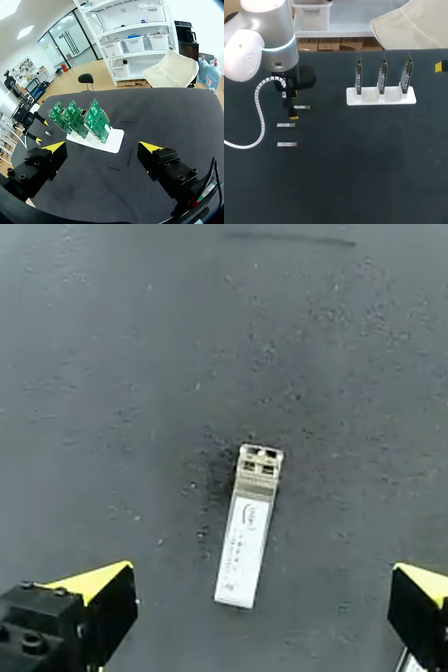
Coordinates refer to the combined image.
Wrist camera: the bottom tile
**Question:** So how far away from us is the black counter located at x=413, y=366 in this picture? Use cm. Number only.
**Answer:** 12.3

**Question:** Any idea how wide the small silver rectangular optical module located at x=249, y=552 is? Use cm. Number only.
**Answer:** 1.4

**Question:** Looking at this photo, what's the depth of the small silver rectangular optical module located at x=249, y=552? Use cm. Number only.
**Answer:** 11.7

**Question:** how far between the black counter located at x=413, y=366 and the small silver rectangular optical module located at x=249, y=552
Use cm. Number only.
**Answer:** 9.1

